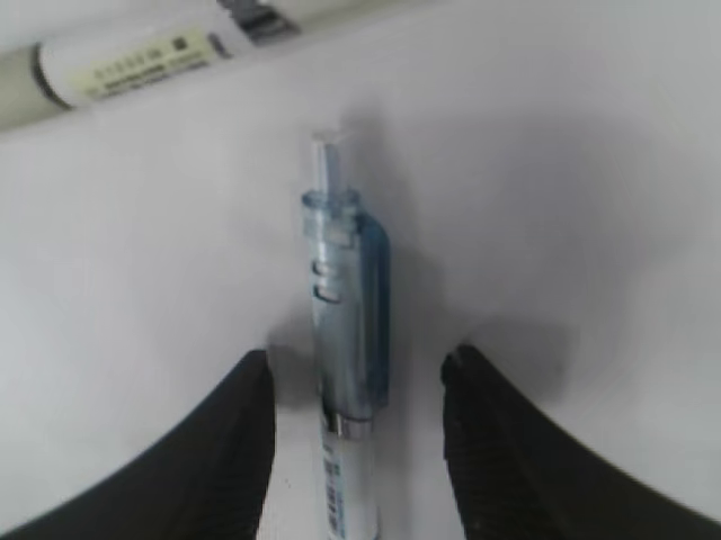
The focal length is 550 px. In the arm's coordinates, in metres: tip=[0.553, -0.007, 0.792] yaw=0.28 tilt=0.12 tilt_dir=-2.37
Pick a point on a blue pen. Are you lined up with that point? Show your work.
Blue pen: pixel (344, 371)
Where the gripper would land: (357, 364)
Error right in the picture ~ -0.002 m
Error up in the picture ~ 0.007 m
Picture right, in the arm's axes = (cos(yaw), sin(yaw)) = (cos(0.28), sin(0.28)) = (0.961, 0.276)
Picture up, in the arm's axes = (-sin(yaw), cos(yaw)) = (-0.276, 0.961)
Move = error right * picture right + error up * picture up = -0.002 * (0.961, 0.276) + 0.007 * (-0.276, 0.961) = (-0.004, 0.006) m
Goal = tip + move = (0.553, -0.007) + (-0.004, 0.006) = (0.549, -0.001) m
Length of the move = sqrt((-0.004)**2 + 0.006**2) = 0.007 m
Lined up (within 0.02 m)? 0.007 < 0.02, so yes
